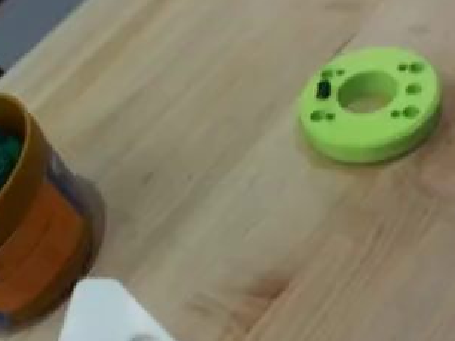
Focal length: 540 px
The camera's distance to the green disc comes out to 14.6 inches.
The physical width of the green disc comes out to 3.4 inches.
